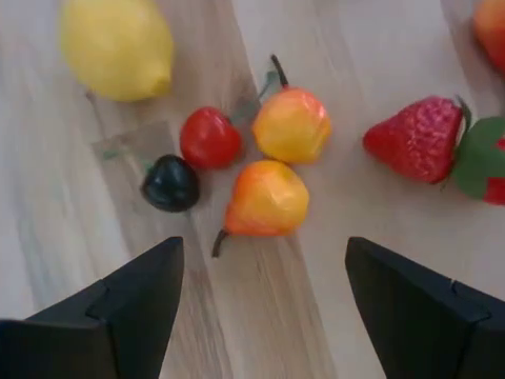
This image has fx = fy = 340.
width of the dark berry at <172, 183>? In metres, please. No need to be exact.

0.02 m or so.

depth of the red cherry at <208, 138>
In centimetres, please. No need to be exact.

Its depth is about 14 cm.

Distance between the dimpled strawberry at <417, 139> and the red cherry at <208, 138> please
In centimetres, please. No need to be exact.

They're about 8 cm apart.

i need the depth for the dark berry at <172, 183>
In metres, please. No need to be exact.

0.14 m.

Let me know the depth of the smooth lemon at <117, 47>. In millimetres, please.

I'd estimate 126 mm.

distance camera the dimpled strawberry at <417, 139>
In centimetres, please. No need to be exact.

Roughly 12 cm from the viewpoint.

